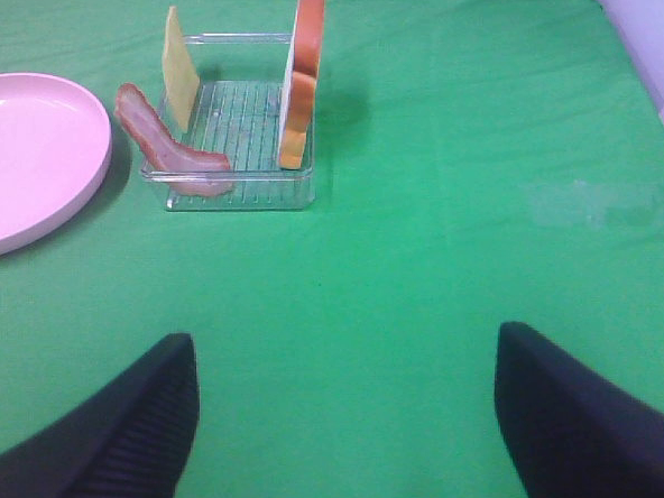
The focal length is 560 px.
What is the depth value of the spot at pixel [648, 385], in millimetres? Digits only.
372
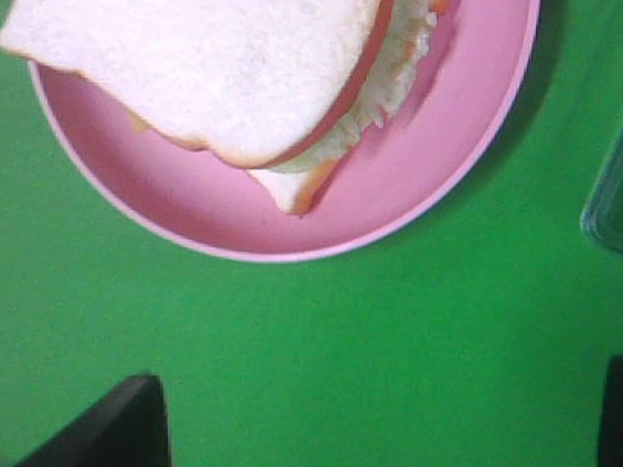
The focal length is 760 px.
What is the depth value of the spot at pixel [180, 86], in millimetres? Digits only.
274
